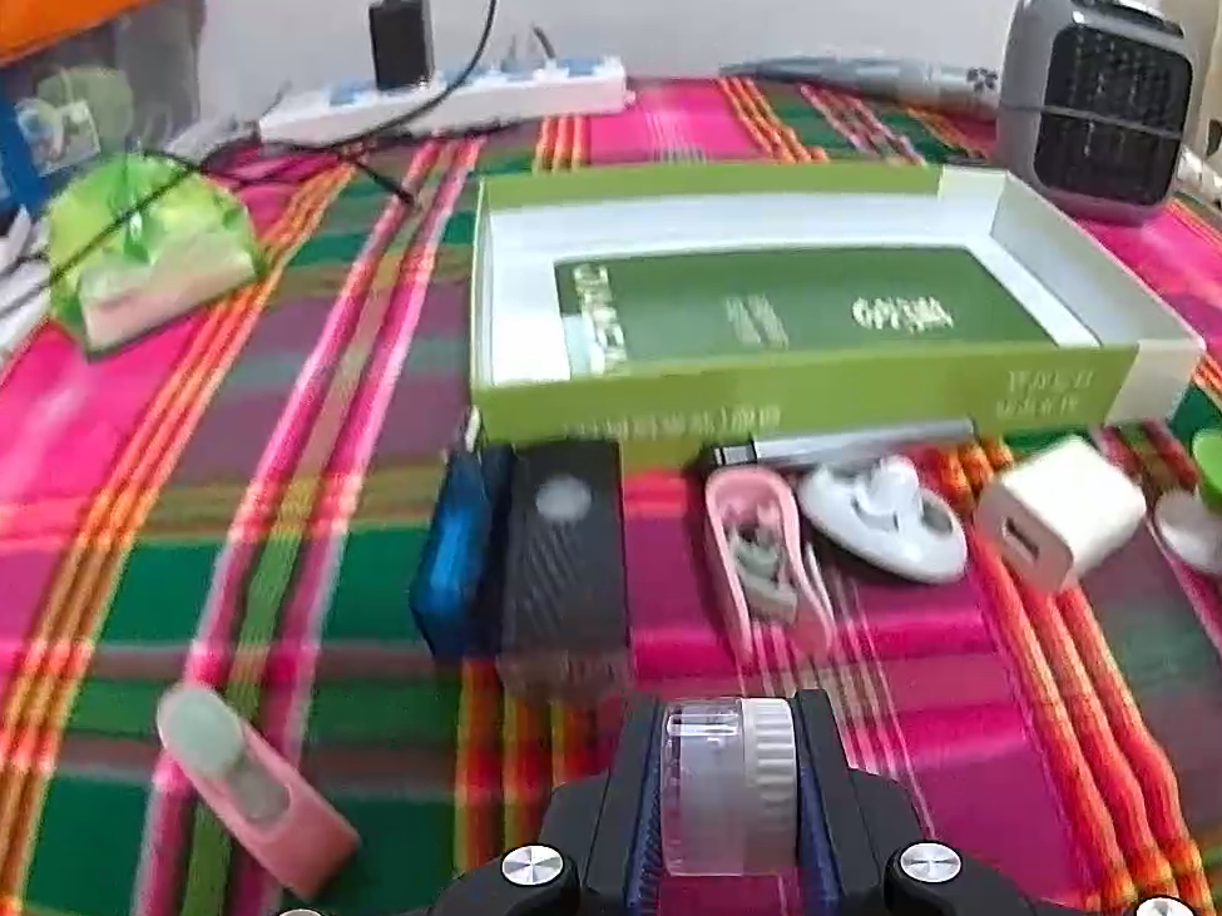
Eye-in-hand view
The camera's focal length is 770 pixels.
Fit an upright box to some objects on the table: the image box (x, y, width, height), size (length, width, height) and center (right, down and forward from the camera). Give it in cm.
- pink nail clipper: [704, 466, 129, 197]; [4.8, 2.2, 1.7]; [3.4, 2.6, 17.6] cm
- white plastic hook: [798, 455, 170, 129]; [4.3, 2.4, 2.6]; [6.5, 1.8, 17.7] cm

